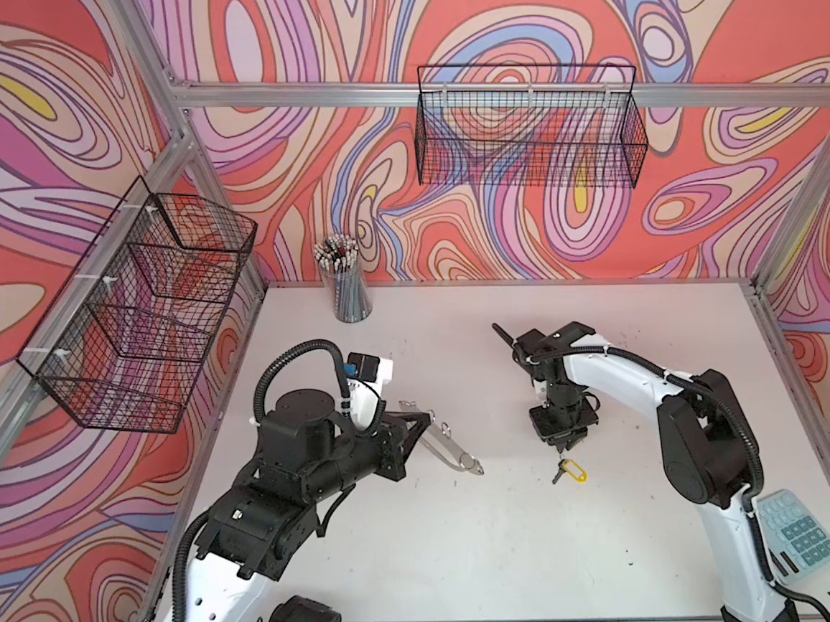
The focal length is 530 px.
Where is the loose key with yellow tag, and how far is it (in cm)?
(569, 468), 94.5 cm
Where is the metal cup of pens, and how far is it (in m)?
(337, 257), 1.040 m
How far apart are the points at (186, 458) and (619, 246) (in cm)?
99.8
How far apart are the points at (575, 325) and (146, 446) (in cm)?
72.4
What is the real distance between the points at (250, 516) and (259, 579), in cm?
5.5
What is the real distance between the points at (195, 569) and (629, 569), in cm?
63.4
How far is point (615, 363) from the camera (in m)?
0.668
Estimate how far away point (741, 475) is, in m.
0.601
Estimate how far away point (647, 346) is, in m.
1.126
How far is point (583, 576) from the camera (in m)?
0.828
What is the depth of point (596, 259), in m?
1.245
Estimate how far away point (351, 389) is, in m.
0.597
